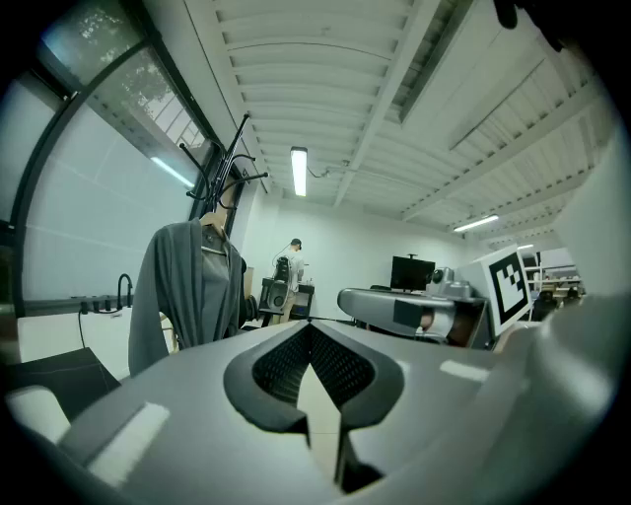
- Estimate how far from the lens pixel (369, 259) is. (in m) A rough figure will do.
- Approximately 3.31 meters.
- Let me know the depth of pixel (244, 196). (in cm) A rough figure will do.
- I'd estimate 253 centimeters.
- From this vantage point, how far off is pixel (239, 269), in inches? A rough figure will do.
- Maybe 26 inches.
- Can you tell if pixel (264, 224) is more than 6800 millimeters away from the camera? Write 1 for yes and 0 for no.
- 0
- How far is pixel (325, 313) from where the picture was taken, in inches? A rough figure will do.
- 123 inches, roughly.
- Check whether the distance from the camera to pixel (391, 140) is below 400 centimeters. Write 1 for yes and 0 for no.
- 1
